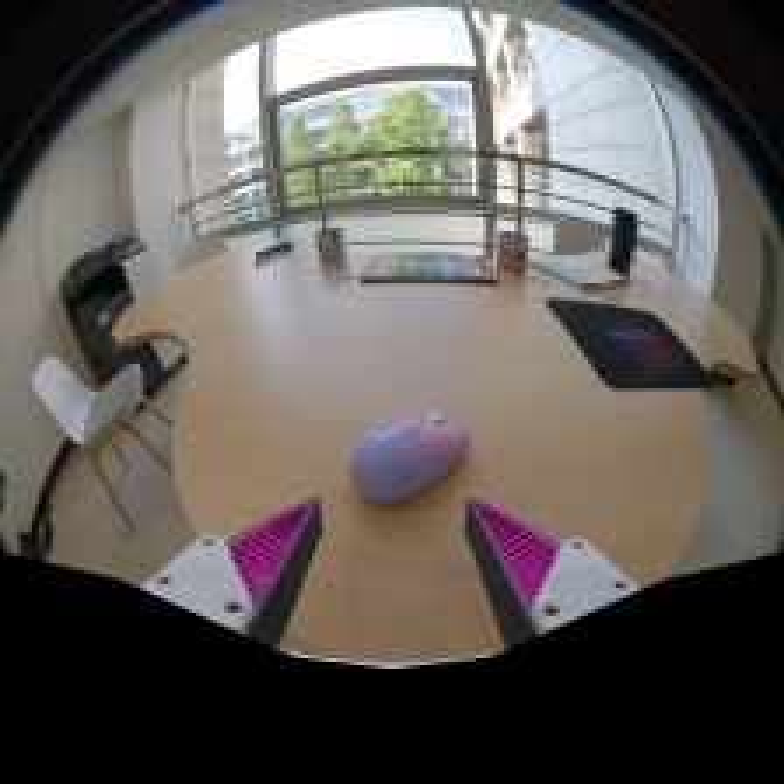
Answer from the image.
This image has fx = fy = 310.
The width across the small pale mouse works out to 6 centimetres.
Seen from the camera, the small pale mouse lies at a depth of 22 centimetres.
Along its longest axis, the small pale mouse measures 9 centimetres.
